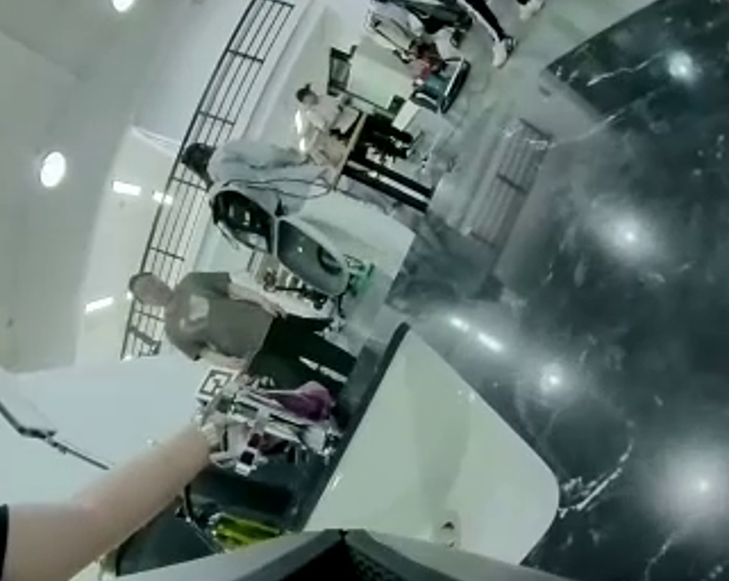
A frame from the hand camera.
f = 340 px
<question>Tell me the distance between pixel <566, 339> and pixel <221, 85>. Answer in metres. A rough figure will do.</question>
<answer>Estimated: 6.80m.</answer>
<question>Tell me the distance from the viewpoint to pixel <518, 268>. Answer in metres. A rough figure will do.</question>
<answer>Pixel <518, 268> sits about 0.22m away.</answer>
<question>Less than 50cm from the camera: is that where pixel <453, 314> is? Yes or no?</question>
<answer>yes</answer>
